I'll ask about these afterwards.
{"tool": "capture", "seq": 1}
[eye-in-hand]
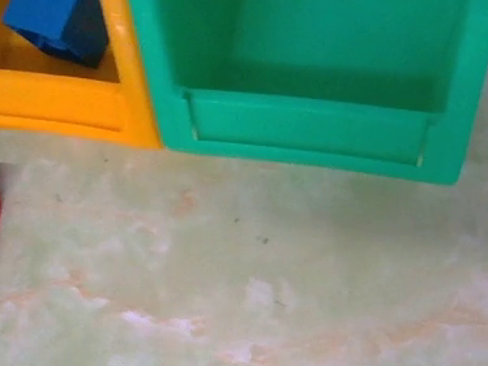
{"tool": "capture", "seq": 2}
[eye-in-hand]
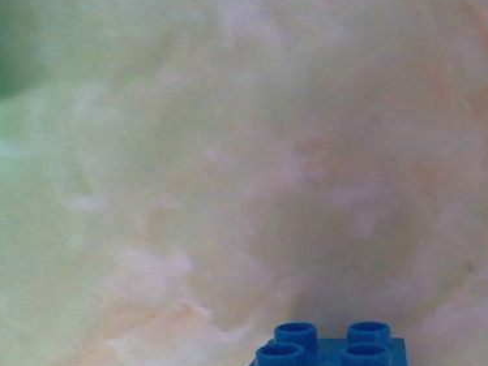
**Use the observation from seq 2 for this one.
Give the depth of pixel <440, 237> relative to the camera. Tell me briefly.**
The distance from the camera to pixel <440, 237> is 4.5 inches.

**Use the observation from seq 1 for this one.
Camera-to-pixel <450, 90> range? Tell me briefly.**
From where the picture was taken, pixel <450, 90> is about 6.4 inches away.

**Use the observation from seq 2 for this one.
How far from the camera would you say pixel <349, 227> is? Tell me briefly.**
Relative to the camera, pixel <349, 227> sits at a depth of 4.8 inches.

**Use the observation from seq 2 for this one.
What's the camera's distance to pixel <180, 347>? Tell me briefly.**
In camera coordinates, pixel <180, 347> has a depth of 5.3 inches.

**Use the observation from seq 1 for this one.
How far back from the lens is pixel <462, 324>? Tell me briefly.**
In camera coordinates, pixel <462, 324> has a depth of 7.8 inches.

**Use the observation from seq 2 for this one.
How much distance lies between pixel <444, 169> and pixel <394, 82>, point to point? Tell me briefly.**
A string stretched from pixel <444, 169> to pixel <394, 82> would measure 0.9 inches.

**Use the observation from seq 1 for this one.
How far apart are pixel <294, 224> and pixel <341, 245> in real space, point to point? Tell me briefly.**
A straight line from pixel <294, 224> to pixel <341, 245> would be 0.9 inches long.

